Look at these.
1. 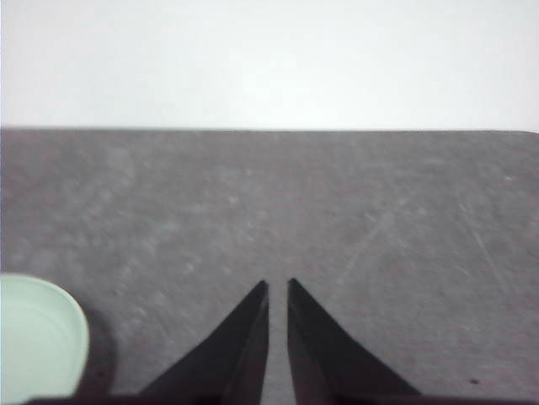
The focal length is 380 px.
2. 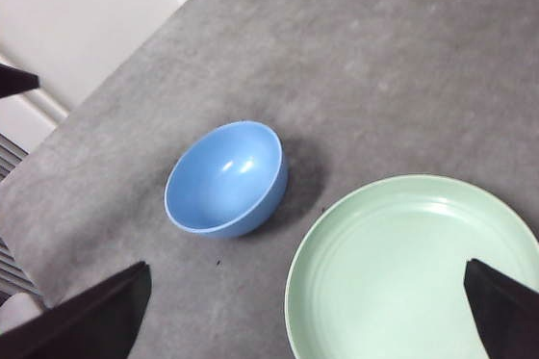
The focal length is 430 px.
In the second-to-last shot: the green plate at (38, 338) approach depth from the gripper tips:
4.6 inches.
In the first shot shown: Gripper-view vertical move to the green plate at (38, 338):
Down.
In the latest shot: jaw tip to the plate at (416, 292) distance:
9.8 inches.
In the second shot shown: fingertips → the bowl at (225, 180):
15.2 inches.
